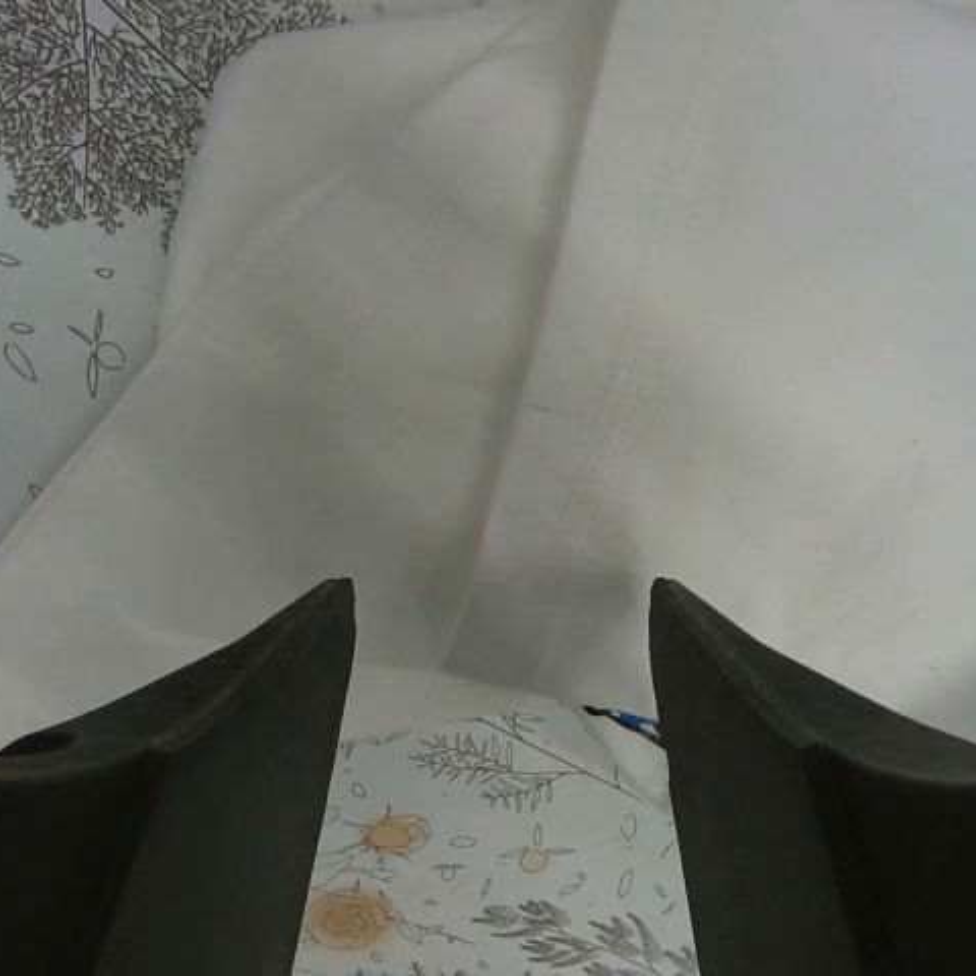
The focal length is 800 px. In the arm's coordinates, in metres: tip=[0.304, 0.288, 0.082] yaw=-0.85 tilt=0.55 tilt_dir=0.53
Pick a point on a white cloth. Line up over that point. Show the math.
White cloth: pixel (828, 336)
Going straight down, the gripper lands at: (495, 581)
Error right in the image ≈ 0.060 m
Error up in the image ≈ 0.047 m
Image right, in the arm's axes = (cos(yaw), sin(yaw)) = (cos(-0.85), sin(-0.85)) = (0.660, -0.751)
Image up, in the arm's axes = (-sin(yaw), cos(yaw)) = (0.751, 0.660)
Move = error right · image right + error up · image up = 0.060 · (0.660, -0.751) + 0.047 · (0.751, 0.660) = (0.075, -0.014) m
Goal = tip + move = (0.304, 0.288) + (0.075, -0.014) = (0.379, 0.274) m
Length of the move = √(0.075² + (-0.014)²) = 0.076 m
Lined up before moving (within 0.02 m)? 0.076 ≥ 0.02, so no
